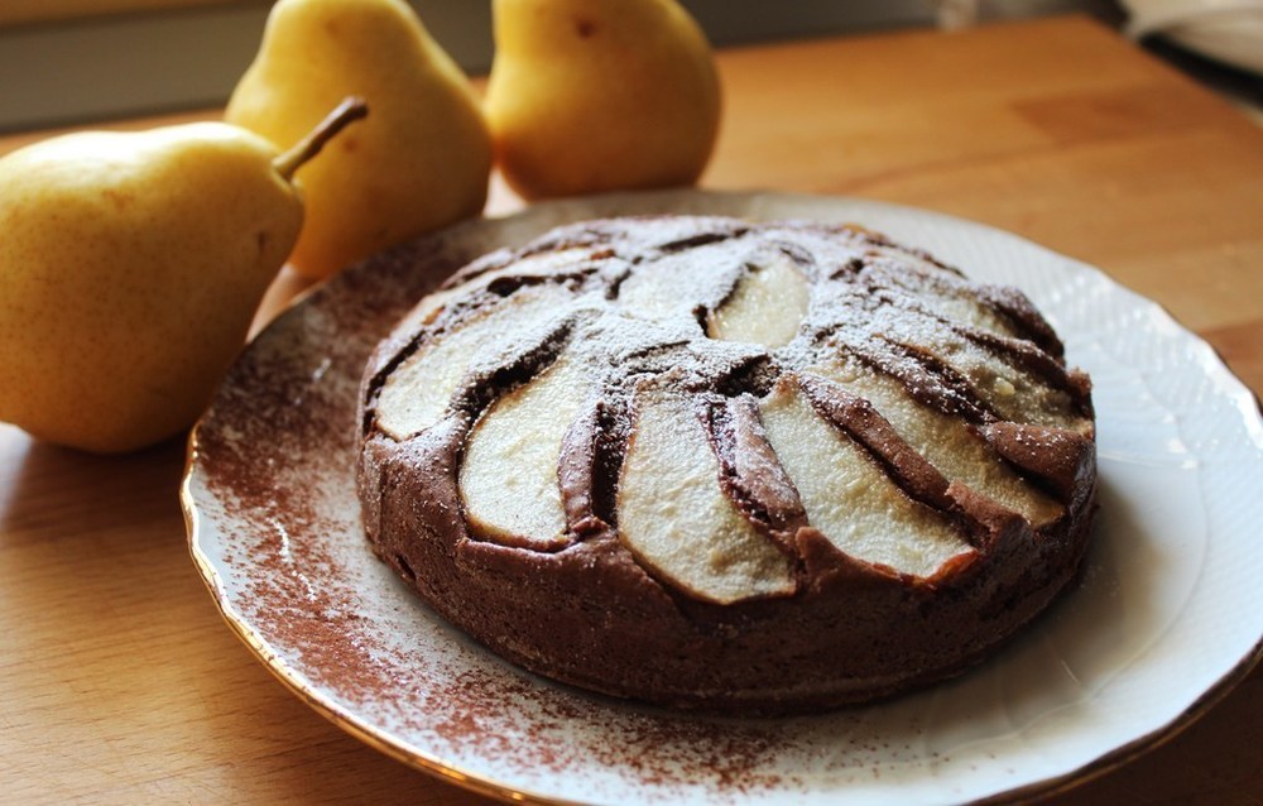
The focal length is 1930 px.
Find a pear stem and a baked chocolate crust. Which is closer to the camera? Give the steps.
Pear stem: pixel (320, 135), depth ≈ 53.1 cm
Baked chocolate crust: pixel (731, 393), depth ≈ 44.2 cm
Depths: 44.2 < 53.1
Closer: baked chocolate crust
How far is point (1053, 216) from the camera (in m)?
0.649
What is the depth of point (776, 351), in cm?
45.3
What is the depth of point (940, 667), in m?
0.423
